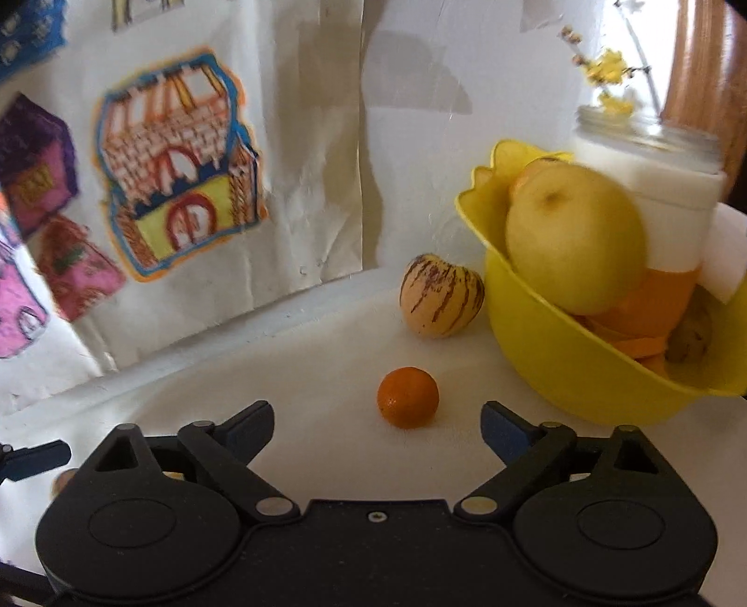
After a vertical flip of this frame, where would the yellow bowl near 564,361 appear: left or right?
Right.

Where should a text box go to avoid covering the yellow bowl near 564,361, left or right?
Left.

